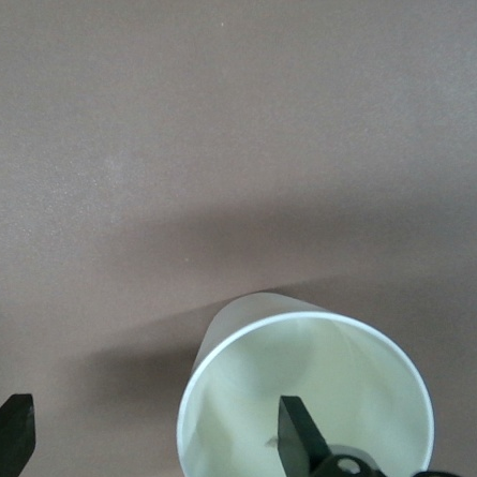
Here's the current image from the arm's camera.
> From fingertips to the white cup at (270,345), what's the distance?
approx 7.1 cm
